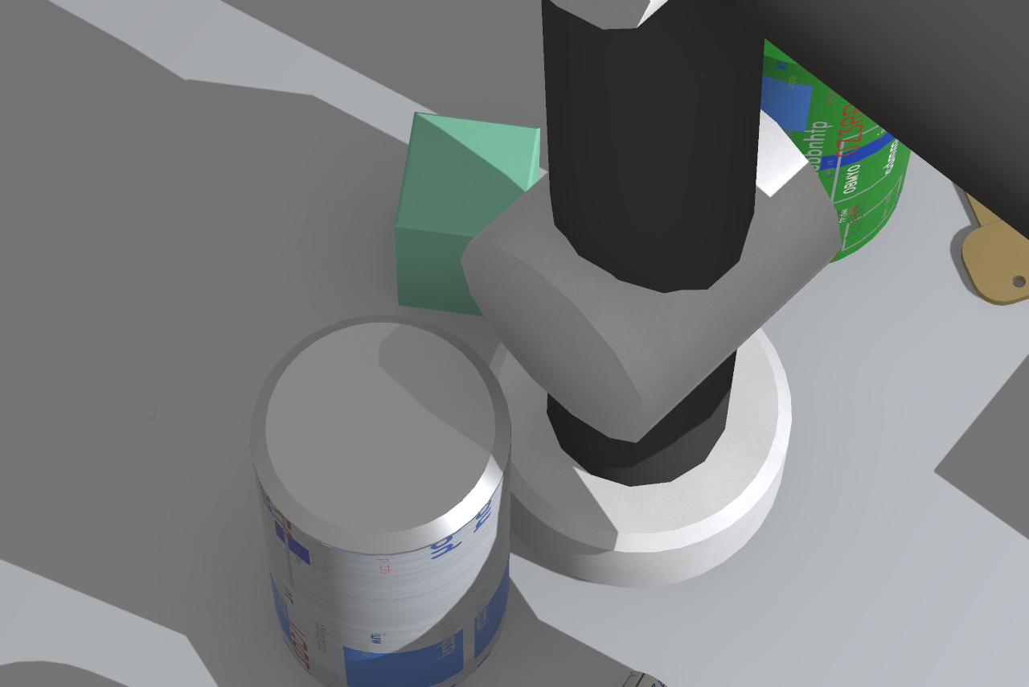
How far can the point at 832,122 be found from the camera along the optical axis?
96.9 centimetres

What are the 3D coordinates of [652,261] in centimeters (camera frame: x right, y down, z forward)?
(3.3, -2.0, 86.7)

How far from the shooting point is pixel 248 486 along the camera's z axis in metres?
1.027

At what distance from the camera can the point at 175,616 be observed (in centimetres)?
101.0

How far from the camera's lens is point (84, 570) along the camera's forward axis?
3.333 feet

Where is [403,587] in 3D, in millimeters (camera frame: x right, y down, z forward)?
(-28, 62, 914)

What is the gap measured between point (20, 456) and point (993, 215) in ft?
0.967

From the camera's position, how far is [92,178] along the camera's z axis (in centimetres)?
106.9

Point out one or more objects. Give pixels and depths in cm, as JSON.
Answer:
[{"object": "key", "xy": [995, 258], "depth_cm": 105.6}]

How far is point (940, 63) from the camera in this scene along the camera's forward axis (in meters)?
0.724

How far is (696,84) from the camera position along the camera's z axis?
79.7cm

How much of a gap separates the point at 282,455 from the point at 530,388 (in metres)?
0.122

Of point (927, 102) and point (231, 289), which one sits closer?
point (927, 102)

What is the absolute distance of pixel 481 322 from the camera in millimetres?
1050

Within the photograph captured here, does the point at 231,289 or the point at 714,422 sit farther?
the point at 231,289

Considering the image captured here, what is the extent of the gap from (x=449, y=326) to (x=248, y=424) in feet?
0.217

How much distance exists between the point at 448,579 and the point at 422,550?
2.8cm

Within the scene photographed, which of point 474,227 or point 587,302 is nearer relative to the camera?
point 587,302
